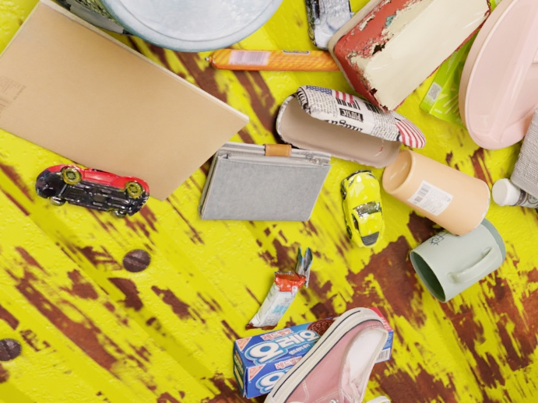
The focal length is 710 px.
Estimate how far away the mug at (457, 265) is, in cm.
93.5
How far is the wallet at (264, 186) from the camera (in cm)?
79.0
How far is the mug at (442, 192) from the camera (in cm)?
88.4
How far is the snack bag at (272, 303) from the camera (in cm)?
88.3
